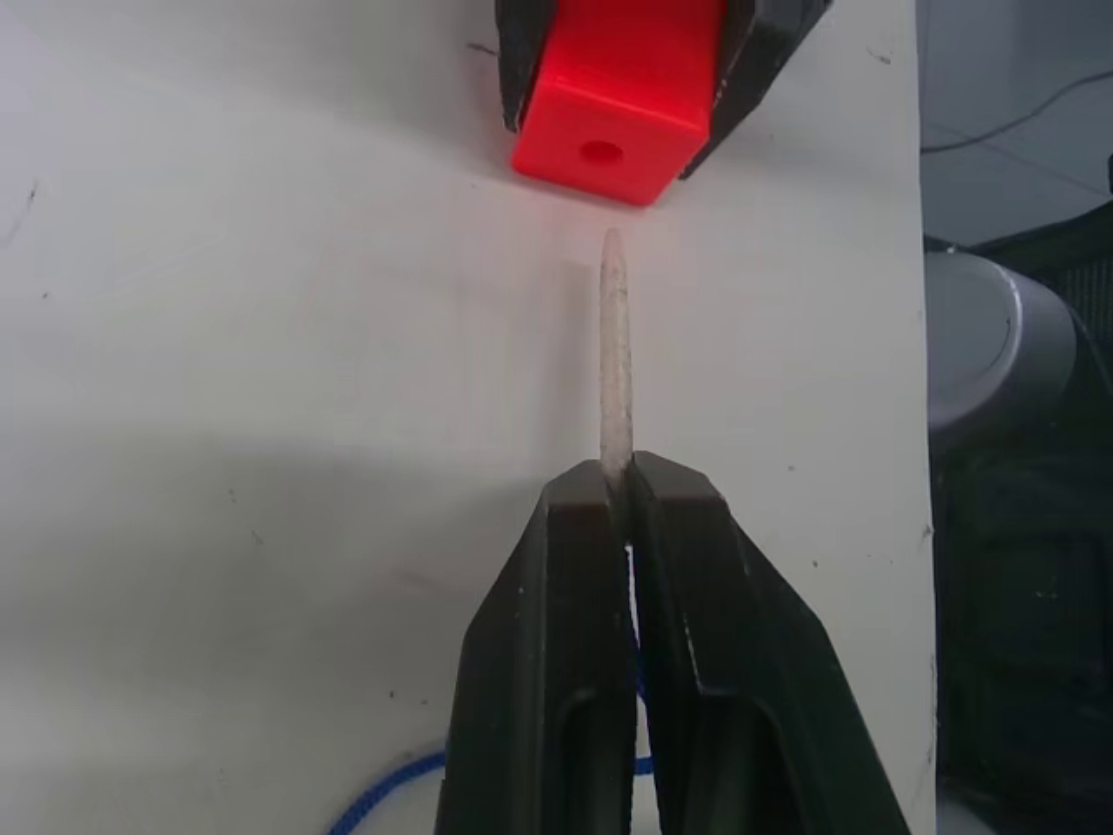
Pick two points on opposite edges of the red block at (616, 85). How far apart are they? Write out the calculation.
Physical span ≈ 2.7 cm
Edges: (541, 65), (710, 111)
Span in the image = √((710 - 541)² + (111 - 65)²) = 175 px
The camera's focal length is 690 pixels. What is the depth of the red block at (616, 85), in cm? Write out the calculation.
Distance = focal length × physical span / span in the image = 690 × 2.7 / 175 = 10.6 cm
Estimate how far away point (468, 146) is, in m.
0.12
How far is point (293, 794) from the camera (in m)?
0.10
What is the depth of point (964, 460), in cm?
32.0
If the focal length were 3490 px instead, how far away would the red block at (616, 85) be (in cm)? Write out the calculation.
Distance = focal length × physical span / span in the image = 3490 × 2.7 / 175 = 53.8 cm
